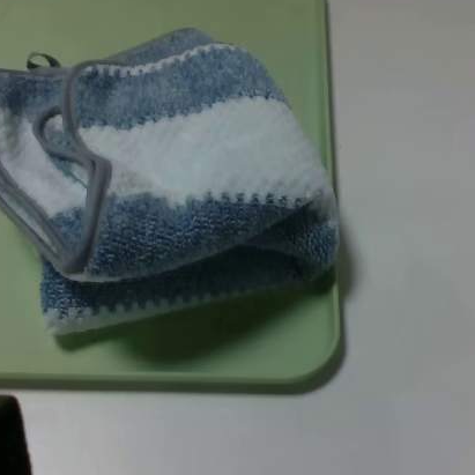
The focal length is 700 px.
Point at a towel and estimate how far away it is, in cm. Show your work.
Location: (157, 167)
Edges: (2, 208), (308, 141)
Size in the image = √((308 - 2)² + (208 - 141)²) = 313 px
Real size ≈ 16.2 cm
Distance = focal length × real size / size in the image = 700 × 16.2 / 313 = 36.2 cm
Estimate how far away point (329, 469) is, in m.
0.354
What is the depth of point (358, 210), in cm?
44.9
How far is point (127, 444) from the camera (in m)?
0.357
